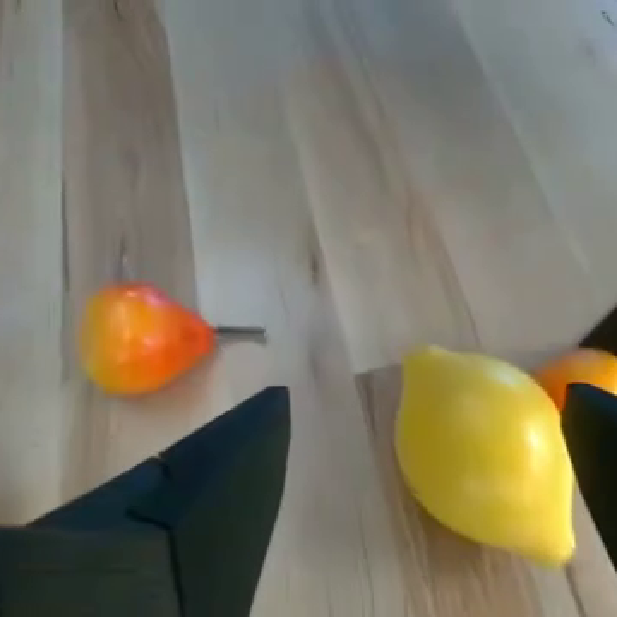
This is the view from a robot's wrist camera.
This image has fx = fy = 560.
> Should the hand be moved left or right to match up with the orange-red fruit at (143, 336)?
left
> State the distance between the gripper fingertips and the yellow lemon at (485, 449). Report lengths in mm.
30
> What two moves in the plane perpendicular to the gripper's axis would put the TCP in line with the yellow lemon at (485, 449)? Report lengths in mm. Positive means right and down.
13, 22
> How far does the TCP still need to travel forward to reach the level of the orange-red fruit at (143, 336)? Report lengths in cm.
5
